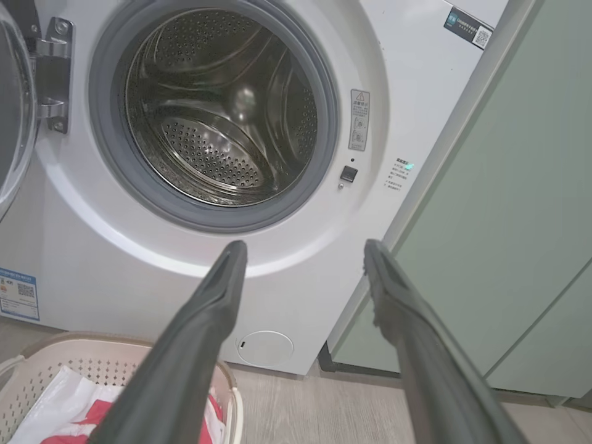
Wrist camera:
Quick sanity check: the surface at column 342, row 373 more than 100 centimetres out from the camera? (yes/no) No.
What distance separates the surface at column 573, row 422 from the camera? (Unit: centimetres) About 84 centimetres.
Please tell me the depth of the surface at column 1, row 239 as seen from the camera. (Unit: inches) About 19 inches.
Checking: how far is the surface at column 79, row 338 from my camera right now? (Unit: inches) About 18 inches.
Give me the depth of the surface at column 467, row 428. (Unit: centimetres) About 5 centimetres.
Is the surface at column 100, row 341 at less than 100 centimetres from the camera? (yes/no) Yes.
